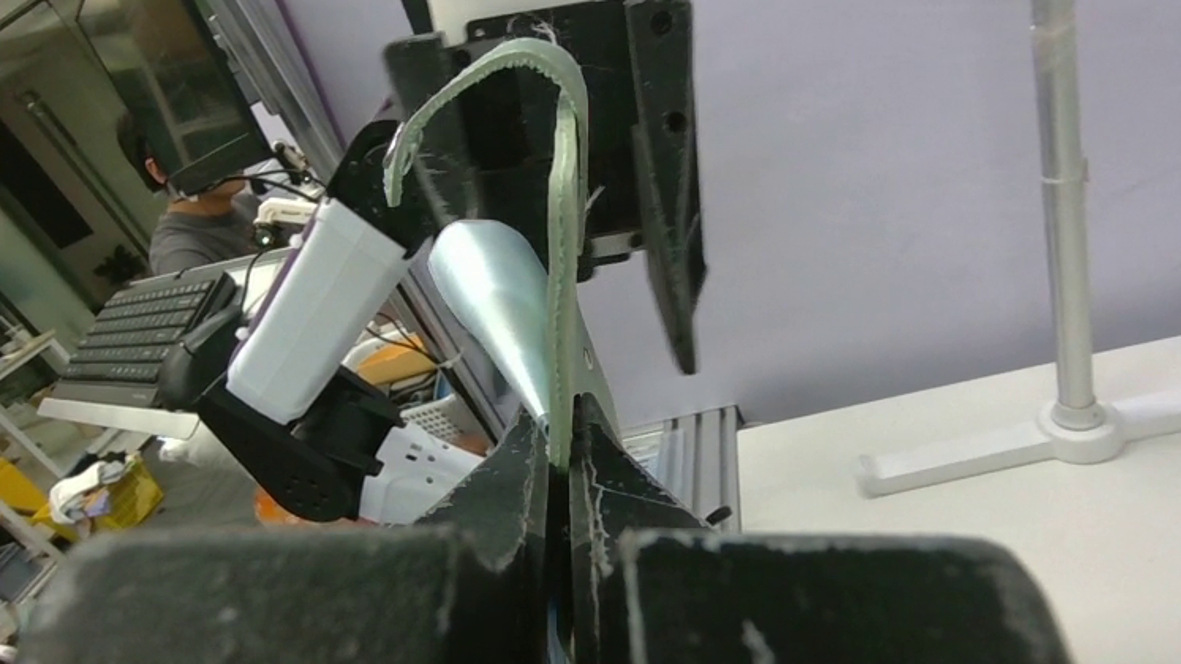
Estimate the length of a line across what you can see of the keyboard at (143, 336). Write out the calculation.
Physical size ~ 15.9 cm
Opposite edges: (97, 401), (190, 272)
Size in pixels = sqrt((190 - 97)**2 + (401 - 272)**2) = 159 px
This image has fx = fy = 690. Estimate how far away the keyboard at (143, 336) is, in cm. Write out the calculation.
Depth = focal length * physical size / size in pixels = 690 * 15.9 / 159 = 69.0 cm
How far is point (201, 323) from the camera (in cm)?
59.3
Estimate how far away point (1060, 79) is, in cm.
41.9
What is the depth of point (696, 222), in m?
0.223
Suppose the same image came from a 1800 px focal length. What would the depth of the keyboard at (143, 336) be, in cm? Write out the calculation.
Depth = focal length * physical size / size in pixels = 1800 * 15.9 / 159 = 180.0 cm
